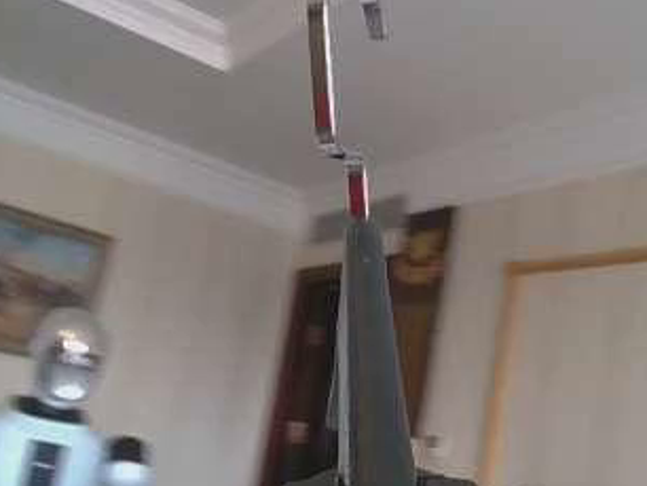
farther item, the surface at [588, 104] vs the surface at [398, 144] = surface at [398, 144]
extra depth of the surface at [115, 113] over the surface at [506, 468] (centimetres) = 100
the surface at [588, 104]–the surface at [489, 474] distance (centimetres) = 131
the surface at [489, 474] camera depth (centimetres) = 282
